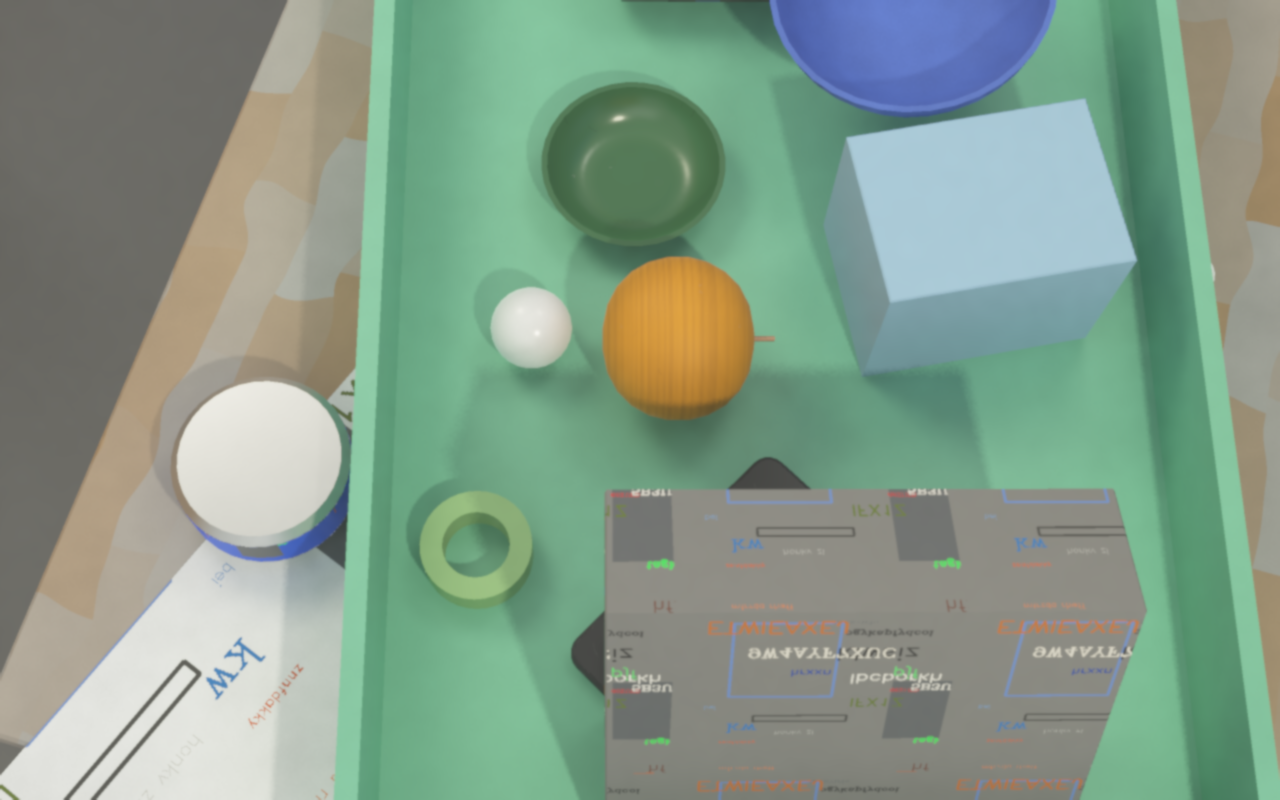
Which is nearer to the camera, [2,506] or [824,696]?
[824,696]

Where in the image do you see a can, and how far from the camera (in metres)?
(263,469), 0.831 metres

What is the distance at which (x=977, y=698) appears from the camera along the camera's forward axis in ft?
2.330

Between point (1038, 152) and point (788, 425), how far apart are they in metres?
0.178

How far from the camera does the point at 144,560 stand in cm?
85.1

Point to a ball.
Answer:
[531,327]

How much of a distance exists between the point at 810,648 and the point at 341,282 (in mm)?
347

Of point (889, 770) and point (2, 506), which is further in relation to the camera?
point (2, 506)

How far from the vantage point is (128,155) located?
1.986 meters

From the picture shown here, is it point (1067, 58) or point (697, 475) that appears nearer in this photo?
point (697, 475)

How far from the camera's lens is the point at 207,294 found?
0.900 meters

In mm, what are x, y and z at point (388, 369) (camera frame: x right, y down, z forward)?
(-121, -15, 848)

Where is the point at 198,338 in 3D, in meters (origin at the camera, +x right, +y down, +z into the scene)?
(-0.223, -0.031, 0.892)

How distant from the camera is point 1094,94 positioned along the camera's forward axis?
947 millimetres

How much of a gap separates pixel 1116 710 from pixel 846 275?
9.69 inches

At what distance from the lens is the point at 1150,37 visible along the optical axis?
0.893 m

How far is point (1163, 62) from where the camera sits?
0.873 m

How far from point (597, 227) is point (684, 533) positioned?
254 millimetres

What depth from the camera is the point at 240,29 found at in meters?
2.045
